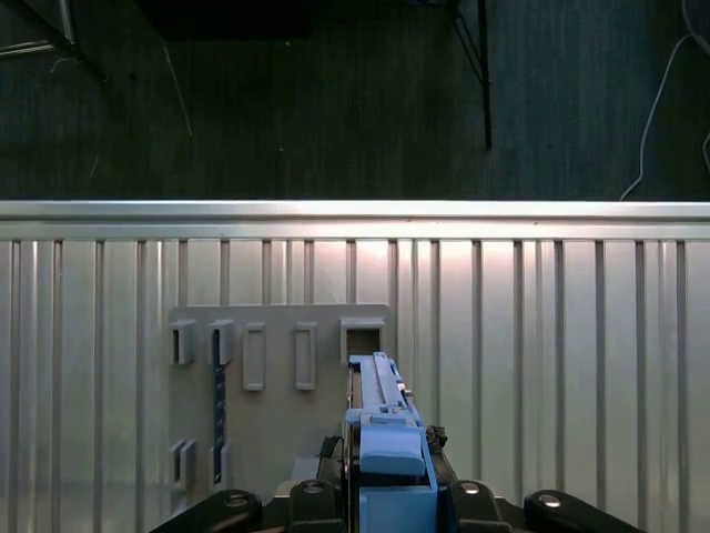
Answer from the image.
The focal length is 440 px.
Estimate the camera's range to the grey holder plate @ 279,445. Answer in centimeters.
It's about 40.2 cm away.

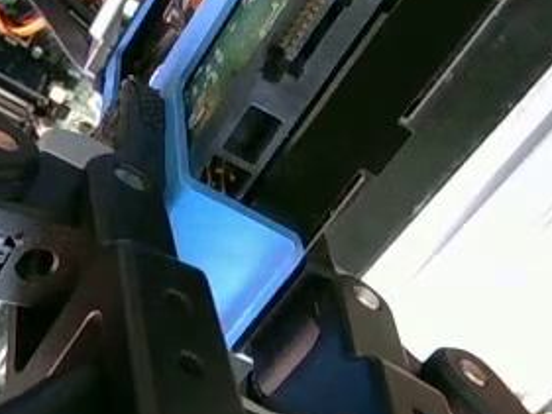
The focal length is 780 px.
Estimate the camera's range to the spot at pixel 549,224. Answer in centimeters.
It's about 45.2 cm away.

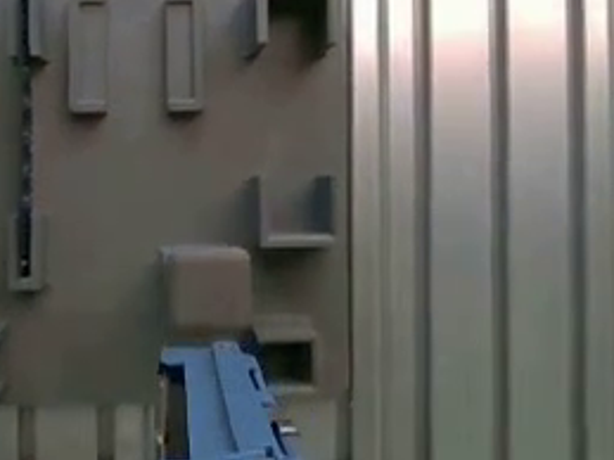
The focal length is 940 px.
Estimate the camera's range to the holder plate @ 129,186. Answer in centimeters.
It's about 45.3 cm away.

